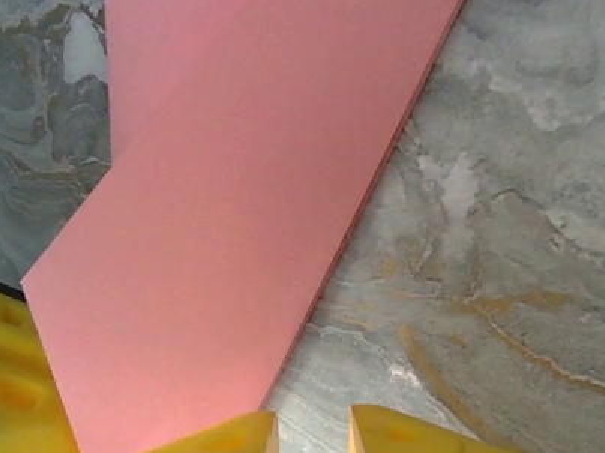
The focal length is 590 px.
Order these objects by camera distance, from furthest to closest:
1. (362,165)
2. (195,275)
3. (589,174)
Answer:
(195,275), (362,165), (589,174)

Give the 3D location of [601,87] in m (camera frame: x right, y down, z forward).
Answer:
(0.039, -0.018, 0.075)

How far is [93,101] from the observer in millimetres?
148

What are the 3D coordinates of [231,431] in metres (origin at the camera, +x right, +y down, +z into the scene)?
(-0.010, 0.029, 0.083)

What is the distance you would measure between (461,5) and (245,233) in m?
0.06

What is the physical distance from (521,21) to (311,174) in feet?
0.14

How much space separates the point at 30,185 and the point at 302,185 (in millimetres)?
109

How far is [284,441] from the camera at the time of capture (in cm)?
12.7

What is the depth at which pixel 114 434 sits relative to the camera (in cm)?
13.3

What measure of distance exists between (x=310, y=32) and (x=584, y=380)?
0.230 ft

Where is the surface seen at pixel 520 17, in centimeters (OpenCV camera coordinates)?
(3.0, -2.9, 8.0)

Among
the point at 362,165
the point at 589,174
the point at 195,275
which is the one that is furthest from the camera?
the point at 195,275

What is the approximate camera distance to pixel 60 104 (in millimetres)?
158

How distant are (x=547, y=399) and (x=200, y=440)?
0.05 metres

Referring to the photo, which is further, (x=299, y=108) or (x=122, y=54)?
(x=122, y=54)

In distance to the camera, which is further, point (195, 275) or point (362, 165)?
point (195, 275)

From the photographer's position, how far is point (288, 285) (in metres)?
0.12

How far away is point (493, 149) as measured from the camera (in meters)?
0.09

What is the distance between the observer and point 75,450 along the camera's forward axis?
0.13 meters

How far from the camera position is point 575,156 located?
0.08m

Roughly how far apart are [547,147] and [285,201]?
48 mm

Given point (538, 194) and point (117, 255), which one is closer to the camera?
point (538, 194)

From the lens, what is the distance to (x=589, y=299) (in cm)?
8.1
